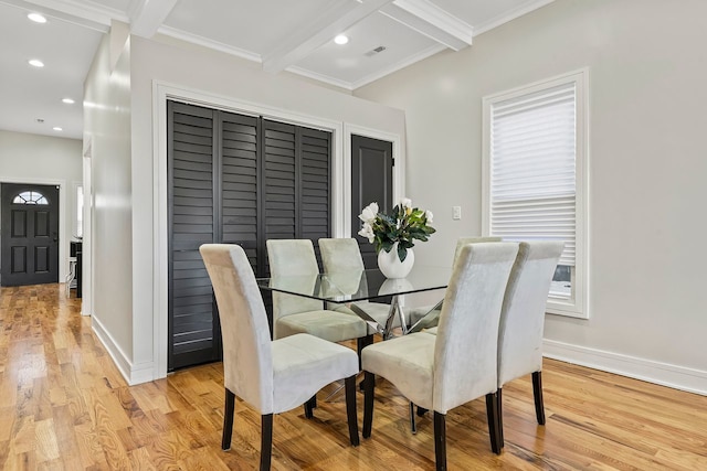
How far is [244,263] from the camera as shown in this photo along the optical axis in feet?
5.30

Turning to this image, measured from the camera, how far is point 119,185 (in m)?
3.05

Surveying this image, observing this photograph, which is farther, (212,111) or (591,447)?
(212,111)

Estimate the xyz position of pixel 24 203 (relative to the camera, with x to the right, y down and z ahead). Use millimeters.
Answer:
(-6254, -610, 7617)

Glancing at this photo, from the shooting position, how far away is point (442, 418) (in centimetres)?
163

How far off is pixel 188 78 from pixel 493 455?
120 inches

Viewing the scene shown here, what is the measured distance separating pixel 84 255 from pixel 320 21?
400cm

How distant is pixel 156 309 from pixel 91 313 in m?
2.71

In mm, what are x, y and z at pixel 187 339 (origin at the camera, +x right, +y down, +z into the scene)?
(-1240, 774, 2984)

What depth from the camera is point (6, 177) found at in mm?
7199

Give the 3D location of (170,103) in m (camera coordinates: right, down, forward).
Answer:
(-1.32, -0.96, 2.89)

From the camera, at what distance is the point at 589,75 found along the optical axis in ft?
9.99

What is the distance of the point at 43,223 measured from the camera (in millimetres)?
7809

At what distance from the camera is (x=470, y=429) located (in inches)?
82.3

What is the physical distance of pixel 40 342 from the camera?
12.2 ft

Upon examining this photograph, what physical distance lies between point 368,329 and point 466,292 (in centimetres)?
120

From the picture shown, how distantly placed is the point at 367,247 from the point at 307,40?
2.13 meters

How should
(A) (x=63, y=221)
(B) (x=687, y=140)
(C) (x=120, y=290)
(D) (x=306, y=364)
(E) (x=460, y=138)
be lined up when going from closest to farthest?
(D) (x=306, y=364) < (B) (x=687, y=140) < (C) (x=120, y=290) < (E) (x=460, y=138) < (A) (x=63, y=221)

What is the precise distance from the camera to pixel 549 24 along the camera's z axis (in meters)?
3.27

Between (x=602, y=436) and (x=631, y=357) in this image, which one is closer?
(x=602, y=436)

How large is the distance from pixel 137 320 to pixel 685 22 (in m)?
4.15

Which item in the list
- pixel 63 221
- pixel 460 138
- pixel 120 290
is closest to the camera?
pixel 120 290

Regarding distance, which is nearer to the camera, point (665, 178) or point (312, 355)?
point (312, 355)
